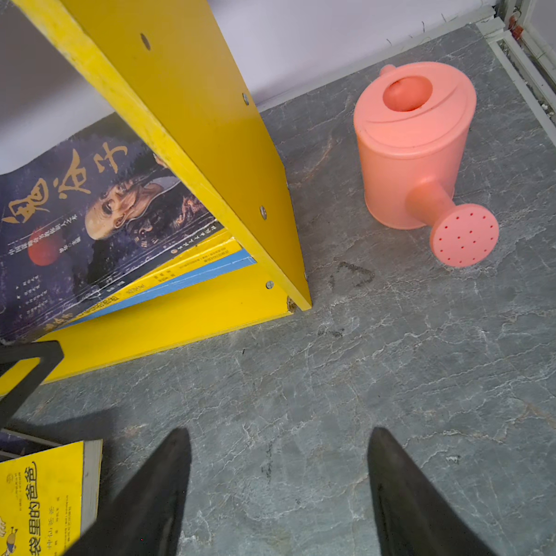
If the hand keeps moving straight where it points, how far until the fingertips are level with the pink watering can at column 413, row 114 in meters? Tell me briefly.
Looks like 0.215 metres.
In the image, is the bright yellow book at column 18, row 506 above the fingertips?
No.
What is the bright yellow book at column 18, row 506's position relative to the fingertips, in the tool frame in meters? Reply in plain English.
About 0.276 metres to the left, 0.278 metres down and 0.132 metres forward.
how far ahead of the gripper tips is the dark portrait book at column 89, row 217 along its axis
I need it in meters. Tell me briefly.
The dark portrait book at column 89, row 217: 0.189 metres.
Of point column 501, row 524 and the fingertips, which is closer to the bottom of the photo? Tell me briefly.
Point column 501, row 524 is nearer the bottom of the photo than the fingertips.
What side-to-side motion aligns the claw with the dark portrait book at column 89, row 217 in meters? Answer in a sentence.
I'd say 0.153 metres to the left.
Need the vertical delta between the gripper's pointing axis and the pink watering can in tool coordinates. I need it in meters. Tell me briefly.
0.077 metres up relative to the gripper axis.
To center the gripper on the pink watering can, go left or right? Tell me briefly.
From what I can see, right.
